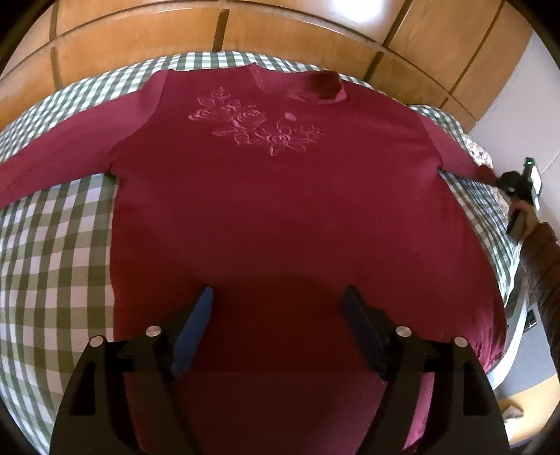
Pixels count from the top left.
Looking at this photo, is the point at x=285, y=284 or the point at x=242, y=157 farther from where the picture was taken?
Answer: the point at x=242, y=157
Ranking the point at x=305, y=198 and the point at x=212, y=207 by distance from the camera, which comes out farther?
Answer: the point at x=305, y=198
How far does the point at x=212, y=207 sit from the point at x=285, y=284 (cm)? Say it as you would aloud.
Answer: seven centimetres
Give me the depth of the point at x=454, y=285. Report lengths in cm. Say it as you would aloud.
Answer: seventeen centimetres
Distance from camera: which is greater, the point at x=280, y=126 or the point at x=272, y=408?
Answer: the point at x=280, y=126
